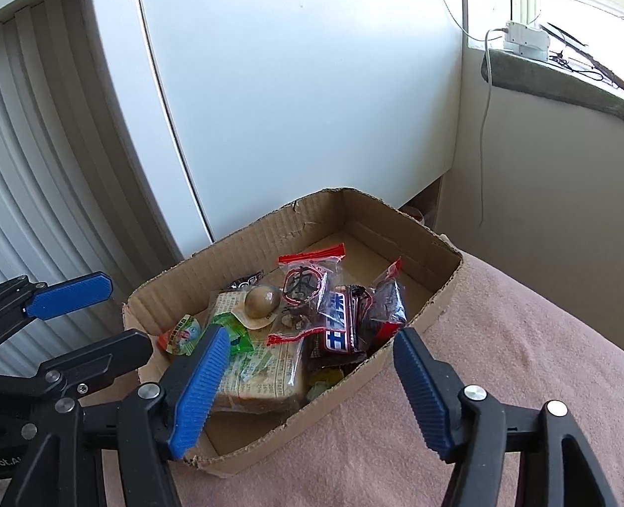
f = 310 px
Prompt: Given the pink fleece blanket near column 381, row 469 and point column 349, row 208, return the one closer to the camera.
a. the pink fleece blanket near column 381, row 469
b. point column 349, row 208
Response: a

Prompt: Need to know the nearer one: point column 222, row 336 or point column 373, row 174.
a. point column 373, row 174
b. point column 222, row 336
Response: b

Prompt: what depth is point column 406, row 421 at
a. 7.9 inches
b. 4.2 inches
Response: a

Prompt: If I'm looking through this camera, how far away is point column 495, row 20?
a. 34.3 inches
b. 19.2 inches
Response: b

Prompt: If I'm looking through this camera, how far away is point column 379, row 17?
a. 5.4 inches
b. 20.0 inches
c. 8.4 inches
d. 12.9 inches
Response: d

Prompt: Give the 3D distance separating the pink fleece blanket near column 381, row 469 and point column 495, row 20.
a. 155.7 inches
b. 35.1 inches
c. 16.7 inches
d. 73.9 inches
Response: b

